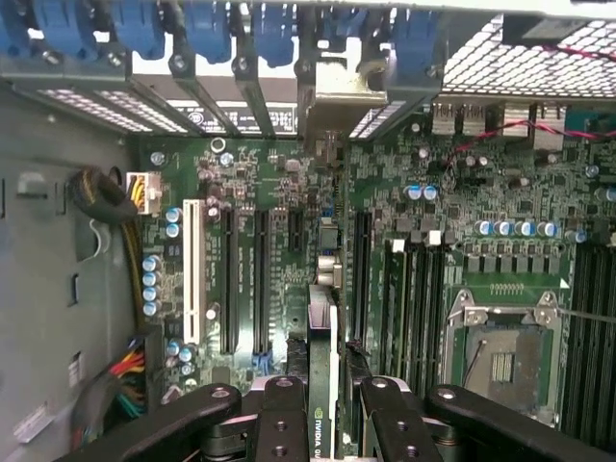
The gpu at (323,366) or the motherboard at (290,193): which one is farther away from the camera?

the motherboard

The processor socket at (500,360) or the spot at (57,441): which one is farther away from the camera?

the processor socket at (500,360)

The spot at (75,409) or the spot at (424,120): which one is farther away from the camera?

the spot at (424,120)

The spot at (414,186) or the spot at (294,370): which one is farther away from the camera?

the spot at (414,186)

